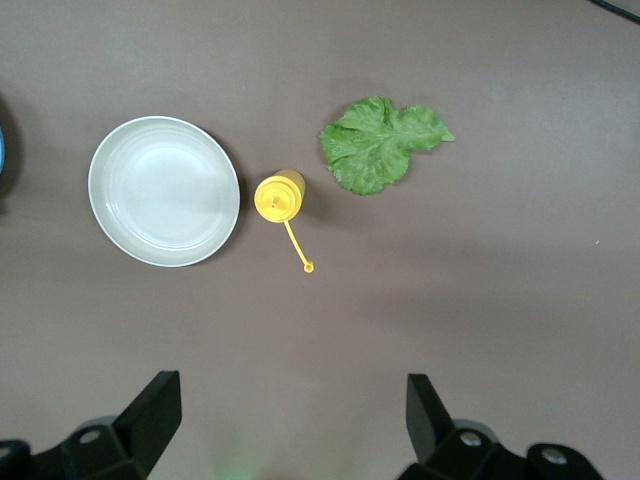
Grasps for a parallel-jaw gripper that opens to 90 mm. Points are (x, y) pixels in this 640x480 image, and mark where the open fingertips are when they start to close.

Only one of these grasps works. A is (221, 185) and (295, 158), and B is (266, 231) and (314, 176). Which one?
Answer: B

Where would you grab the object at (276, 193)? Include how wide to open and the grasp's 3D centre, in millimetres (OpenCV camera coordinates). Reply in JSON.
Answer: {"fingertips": [[247, 217], [318, 189]], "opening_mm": 82, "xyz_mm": [-42, -41, 410]}

